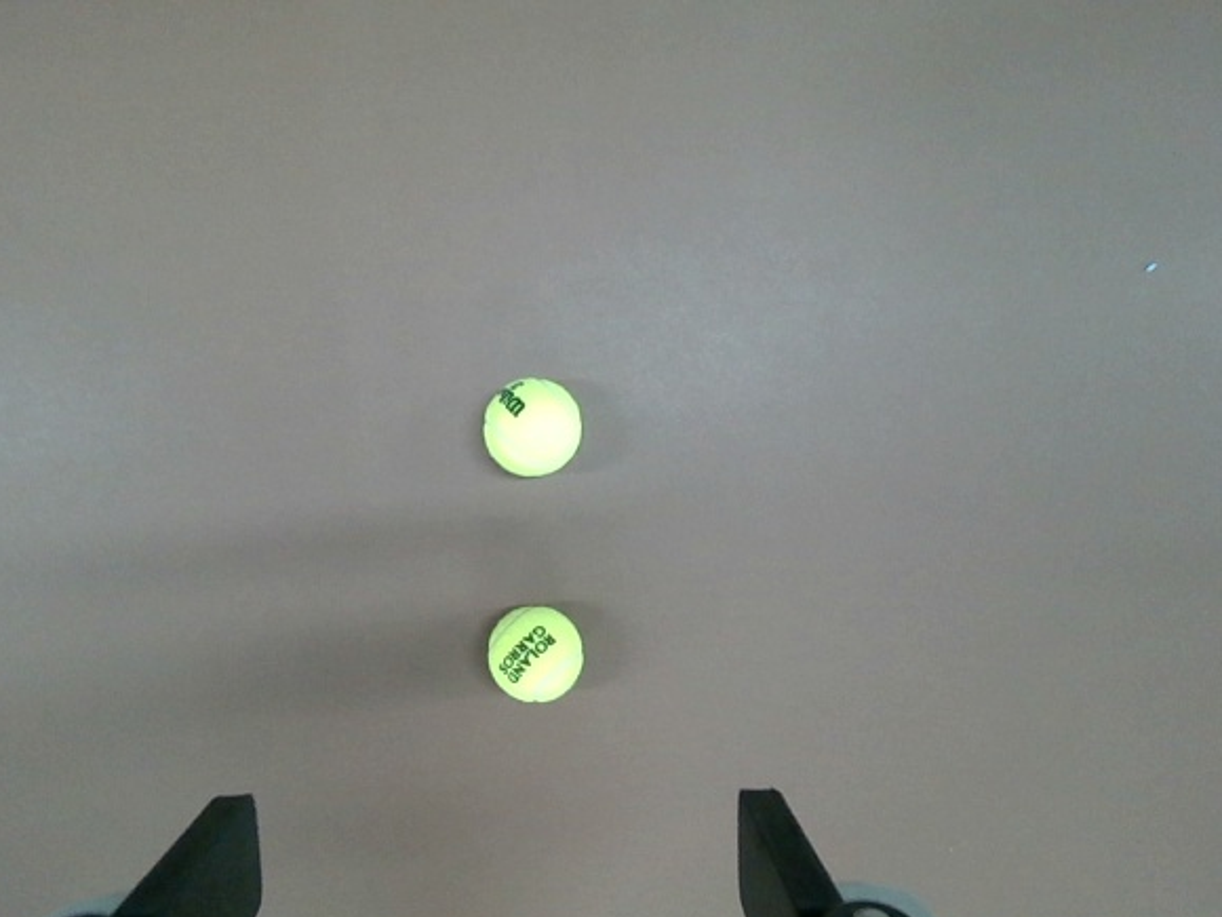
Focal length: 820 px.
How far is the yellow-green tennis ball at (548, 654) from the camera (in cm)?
57.3
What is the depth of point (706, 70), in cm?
57.0
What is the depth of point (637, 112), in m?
0.574
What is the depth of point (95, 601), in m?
0.614
